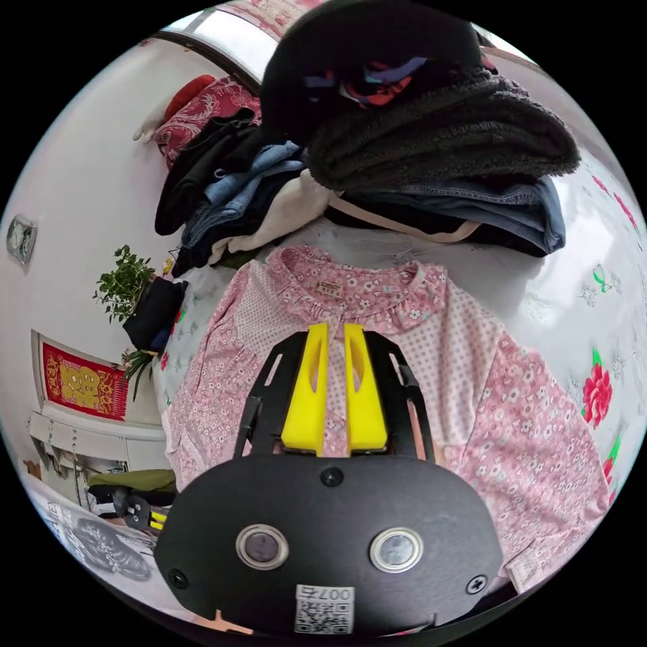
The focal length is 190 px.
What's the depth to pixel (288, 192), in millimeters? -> 378 millimeters
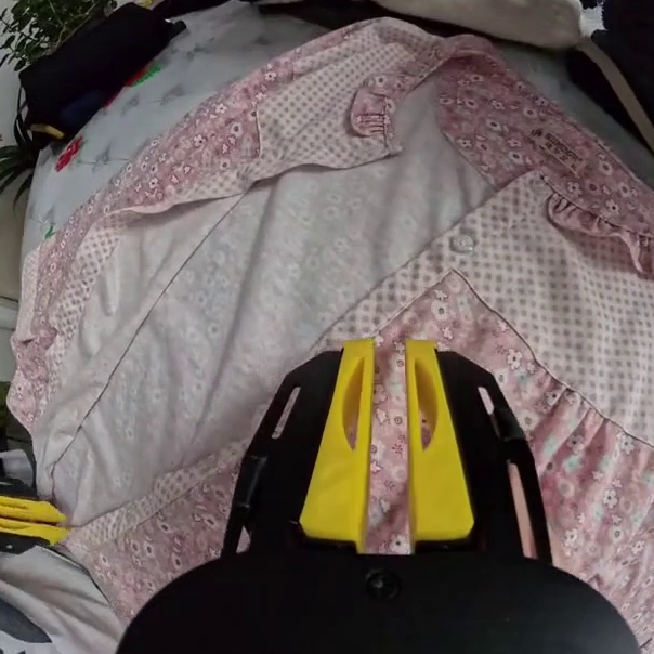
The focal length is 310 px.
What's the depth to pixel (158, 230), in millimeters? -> 248 millimeters
